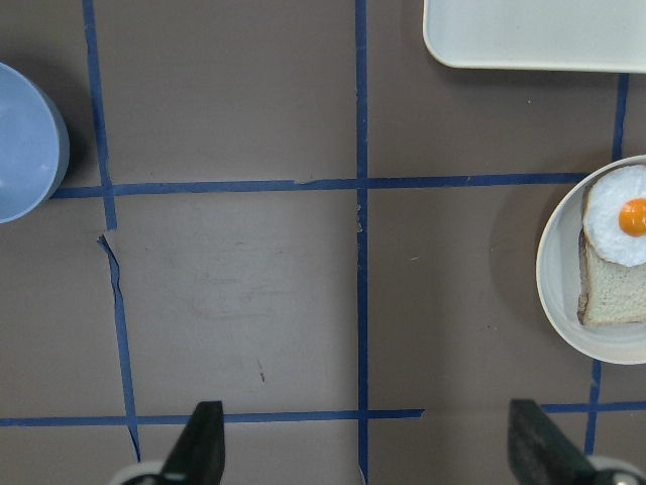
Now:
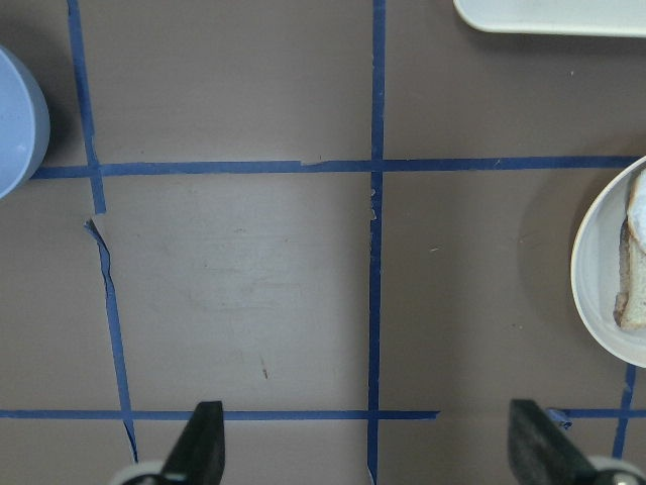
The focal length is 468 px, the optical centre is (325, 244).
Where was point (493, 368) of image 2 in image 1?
[471, 367]
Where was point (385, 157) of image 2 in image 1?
[369, 175]
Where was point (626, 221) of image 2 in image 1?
[582, 230]
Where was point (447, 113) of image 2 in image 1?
[423, 137]
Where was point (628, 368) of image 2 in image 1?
[594, 364]
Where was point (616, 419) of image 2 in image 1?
[585, 414]
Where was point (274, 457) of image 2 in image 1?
[270, 458]
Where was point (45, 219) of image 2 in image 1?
[61, 235]
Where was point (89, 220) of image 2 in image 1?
[101, 236]
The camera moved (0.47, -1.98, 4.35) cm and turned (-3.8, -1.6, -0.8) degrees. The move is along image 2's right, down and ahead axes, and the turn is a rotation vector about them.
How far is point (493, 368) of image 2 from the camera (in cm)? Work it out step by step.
Same point in image 1: (471, 367)
Lens distortion: small
With the camera's turn undone = (471, 367) rotated by (3.8, 1.6, 0.8) degrees = (482, 337)
Parallax in y = 337 − 368 = -31 px
Pixels from centre = 337 − 244 = 93 px
Depth = (focal length × move down − pixels from centre × move ahead) / parallax = (468 × (-1.98) − 93 × 4.35) / (-31) = (-926.64 − 404.55) / (-31) = -1331.19 / (-31) = 42.9 cm
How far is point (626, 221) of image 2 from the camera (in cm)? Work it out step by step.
Same point in image 1: (582, 230)
Lens distortion: small
With the camera's turn undone = (582, 230) rotated by (3.8, 1.6, 0.8) degrees = (601, 202)
Parallax in x = 601 − 626 = -25 px
Pixels from centre = 601 − 325 = 276 px
Depth = (focal length × move right − pixels from centre × move ahead) / parallax = (468 × 0.47 − 276 × 4.35) / (-25) = (219.96 − 1200.6) / (-25) = -980.64 / (-25) = 39.2 cm
